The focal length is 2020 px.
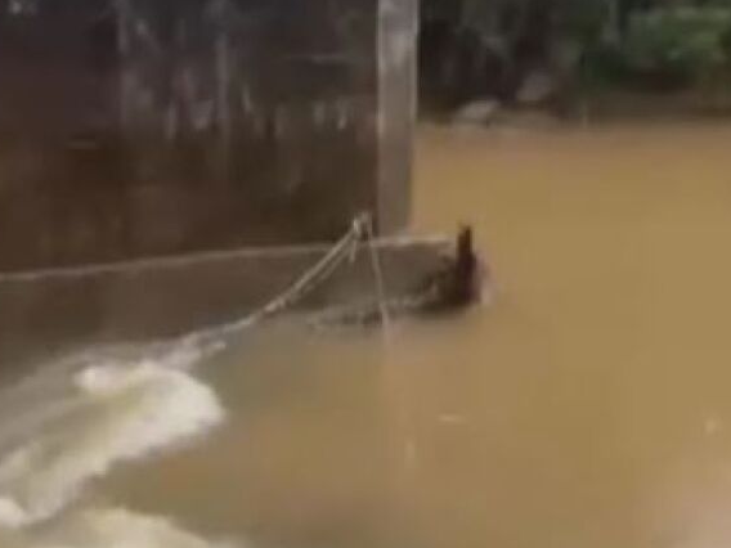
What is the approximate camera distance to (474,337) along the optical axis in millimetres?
11904

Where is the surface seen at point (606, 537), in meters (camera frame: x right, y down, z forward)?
(1.04, 1.14, 8.73)

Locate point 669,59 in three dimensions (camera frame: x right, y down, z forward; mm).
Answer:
(3510, -2471, 23345)

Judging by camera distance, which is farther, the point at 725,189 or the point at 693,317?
the point at 725,189

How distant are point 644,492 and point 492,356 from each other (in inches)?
91.2

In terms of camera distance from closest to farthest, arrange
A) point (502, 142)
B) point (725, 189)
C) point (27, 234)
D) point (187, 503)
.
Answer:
point (187, 503) → point (27, 234) → point (725, 189) → point (502, 142)

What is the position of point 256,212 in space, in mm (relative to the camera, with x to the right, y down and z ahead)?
(-657, -370, 12214)

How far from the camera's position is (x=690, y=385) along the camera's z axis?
431 inches

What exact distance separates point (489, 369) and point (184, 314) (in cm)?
184

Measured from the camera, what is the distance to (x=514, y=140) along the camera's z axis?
71.0ft

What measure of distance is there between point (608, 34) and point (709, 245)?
980 cm

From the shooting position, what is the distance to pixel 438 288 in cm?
1225

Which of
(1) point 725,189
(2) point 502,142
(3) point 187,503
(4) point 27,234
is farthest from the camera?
(2) point 502,142

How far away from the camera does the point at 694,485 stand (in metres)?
9.40

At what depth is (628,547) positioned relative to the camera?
860 centimetres

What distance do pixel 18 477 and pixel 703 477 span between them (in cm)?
331

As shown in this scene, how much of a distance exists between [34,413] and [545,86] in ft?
46.0

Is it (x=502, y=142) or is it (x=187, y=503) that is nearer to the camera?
(x=187, y=503)

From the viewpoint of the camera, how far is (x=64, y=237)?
38.7 ft

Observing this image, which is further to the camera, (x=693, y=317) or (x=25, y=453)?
(x=693, y=317)

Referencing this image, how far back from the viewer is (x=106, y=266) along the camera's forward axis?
11.8m

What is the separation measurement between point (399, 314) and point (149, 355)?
155cm

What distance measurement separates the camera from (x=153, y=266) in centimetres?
1179
